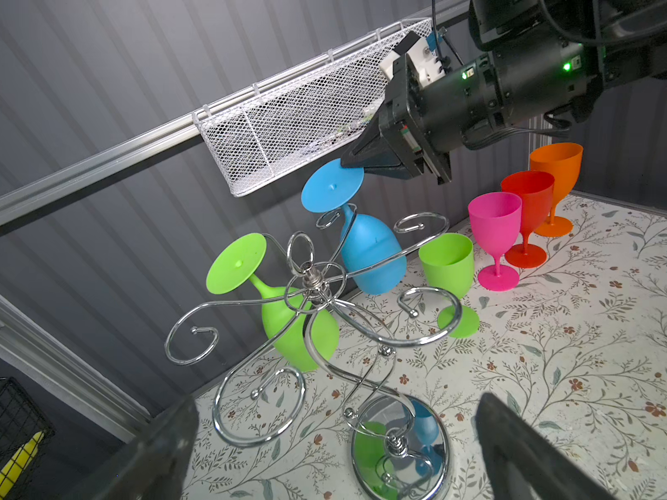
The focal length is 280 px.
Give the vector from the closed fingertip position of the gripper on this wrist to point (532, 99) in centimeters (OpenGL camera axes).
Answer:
(14.3, 15.2, -10.7)

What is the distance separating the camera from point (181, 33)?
1.400ft

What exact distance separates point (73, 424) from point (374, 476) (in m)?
0.544

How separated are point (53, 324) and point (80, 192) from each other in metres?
0.241

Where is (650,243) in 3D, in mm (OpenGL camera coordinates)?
(594, 11, -518)

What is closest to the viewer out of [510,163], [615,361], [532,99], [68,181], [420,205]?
[532,99]

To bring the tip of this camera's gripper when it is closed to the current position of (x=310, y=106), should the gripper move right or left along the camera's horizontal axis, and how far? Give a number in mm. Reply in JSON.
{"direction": "left", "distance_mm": 37}

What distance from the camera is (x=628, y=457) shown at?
1.065 ft

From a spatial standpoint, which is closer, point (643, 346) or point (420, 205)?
point (643, 346)

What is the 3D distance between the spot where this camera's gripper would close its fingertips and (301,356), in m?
0.277

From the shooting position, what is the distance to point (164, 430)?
78 millimetres

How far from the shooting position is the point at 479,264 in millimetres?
629

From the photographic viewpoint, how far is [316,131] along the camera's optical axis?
1.508 feet

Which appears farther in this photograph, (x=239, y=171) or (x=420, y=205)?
(x=420, y=205)

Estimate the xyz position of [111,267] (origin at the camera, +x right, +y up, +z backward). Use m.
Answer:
(-0.400, -0.030, -0.511)

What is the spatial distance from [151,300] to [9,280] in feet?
0.651

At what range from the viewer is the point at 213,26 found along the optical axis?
43.8 centimetres

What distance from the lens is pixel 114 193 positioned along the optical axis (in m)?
0.471

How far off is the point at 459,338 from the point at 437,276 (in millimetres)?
144

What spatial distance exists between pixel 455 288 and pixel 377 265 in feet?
0.608

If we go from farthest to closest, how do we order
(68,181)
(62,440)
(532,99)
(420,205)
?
(420,205) → (62,440) → (68,181) → (532,99)

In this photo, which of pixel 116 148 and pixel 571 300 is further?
pixel 571 300

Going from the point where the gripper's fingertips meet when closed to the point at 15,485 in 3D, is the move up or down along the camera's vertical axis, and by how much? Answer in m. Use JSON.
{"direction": "down", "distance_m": 0.153}

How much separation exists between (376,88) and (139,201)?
0.453 meters

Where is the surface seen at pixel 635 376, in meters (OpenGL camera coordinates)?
(0.413, -0.162, -0.377)

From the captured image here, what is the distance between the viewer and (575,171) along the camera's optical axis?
0.536 meters

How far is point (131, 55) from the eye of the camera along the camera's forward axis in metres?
0.416
